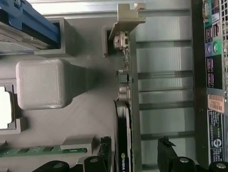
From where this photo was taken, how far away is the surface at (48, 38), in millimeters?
191 mm or so.

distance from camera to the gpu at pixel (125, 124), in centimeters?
Roughly 18.1 cm.

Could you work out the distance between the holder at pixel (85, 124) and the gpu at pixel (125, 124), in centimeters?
Close to 9.2 cm.

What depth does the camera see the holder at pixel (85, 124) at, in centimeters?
I'd estimate 26.0 cm.

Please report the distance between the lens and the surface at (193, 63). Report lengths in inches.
9.5 in, roughly.

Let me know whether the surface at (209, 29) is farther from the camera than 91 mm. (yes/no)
Yes

